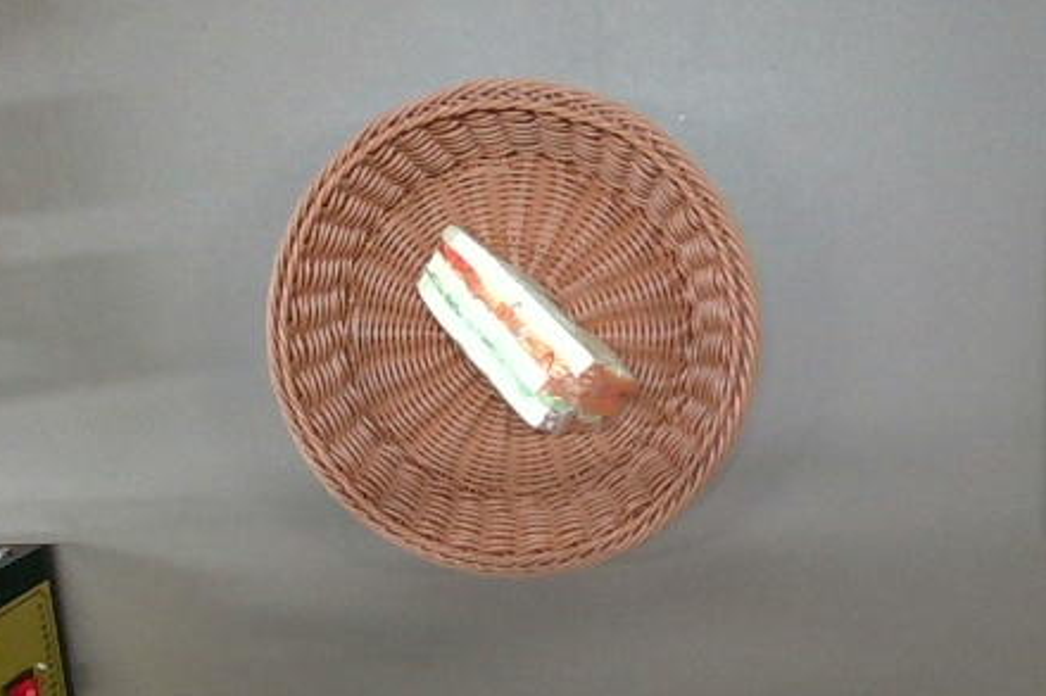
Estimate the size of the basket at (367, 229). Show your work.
Physical size ≈ 29.1 cm
Edge pixels: (513, 81), (513, 573)
Apparent size = 573 − 81 = 492 px
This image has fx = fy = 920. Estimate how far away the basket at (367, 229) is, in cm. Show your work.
Depth = focal length × physical size ÷ apparent size = 920 × 29.1 ÷ 492 = 54.4 cm
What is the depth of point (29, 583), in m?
0.61
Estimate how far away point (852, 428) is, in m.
0.61
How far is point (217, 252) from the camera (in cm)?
59.7
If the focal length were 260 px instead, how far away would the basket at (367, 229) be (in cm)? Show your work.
Depth = focal length × physical size ÷ apparent size = 260 × 29.1 ÷ 492 = 15.4 cm
